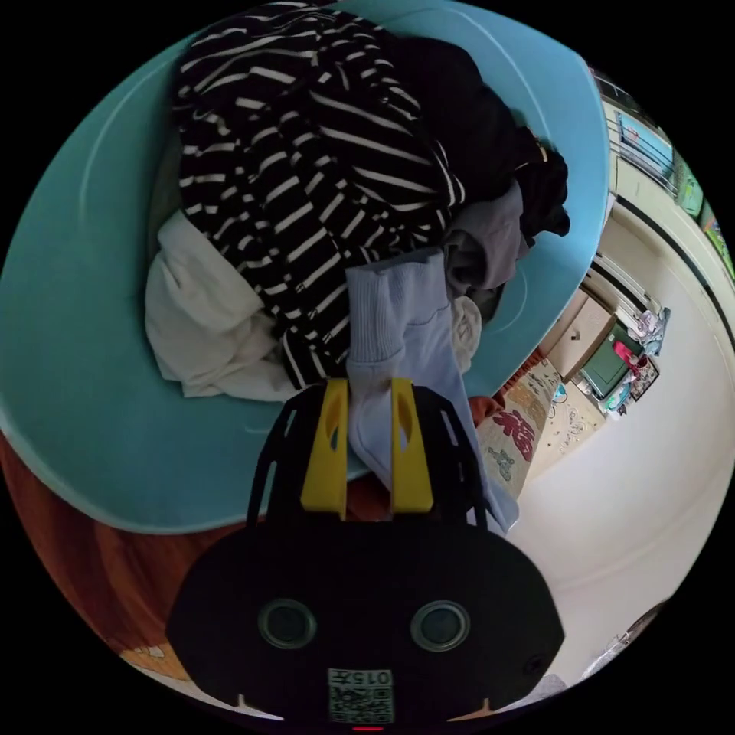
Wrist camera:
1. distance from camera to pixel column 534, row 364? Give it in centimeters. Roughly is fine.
approximately 99 centimeters
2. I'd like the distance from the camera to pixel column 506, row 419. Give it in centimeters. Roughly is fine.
approximately 44 centimeters
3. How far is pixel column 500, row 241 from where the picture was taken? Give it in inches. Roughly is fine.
approximately 7 inches
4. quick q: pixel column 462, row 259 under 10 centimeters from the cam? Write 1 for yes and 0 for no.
0
